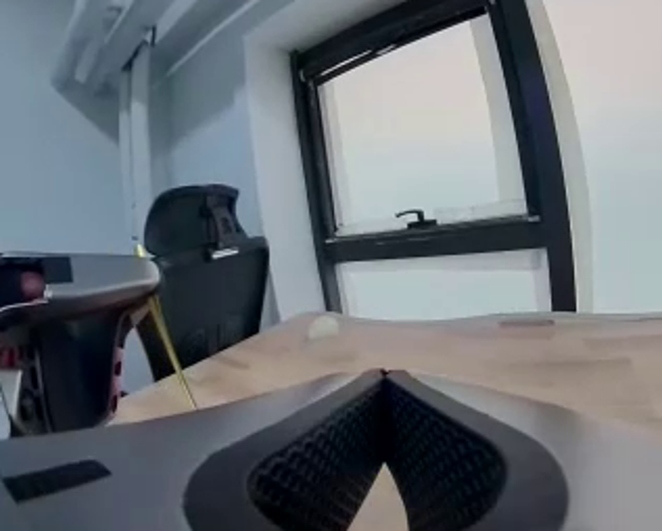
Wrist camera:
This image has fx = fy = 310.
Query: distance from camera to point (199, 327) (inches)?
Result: 35.1 in.
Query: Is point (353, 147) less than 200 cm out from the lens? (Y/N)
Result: Y.
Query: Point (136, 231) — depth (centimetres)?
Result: 132.4 cm.
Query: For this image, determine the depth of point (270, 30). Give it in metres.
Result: 0.969 m.
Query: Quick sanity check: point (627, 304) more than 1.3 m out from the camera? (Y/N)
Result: N.
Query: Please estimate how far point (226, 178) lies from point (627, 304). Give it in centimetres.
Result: 143.1 cm.
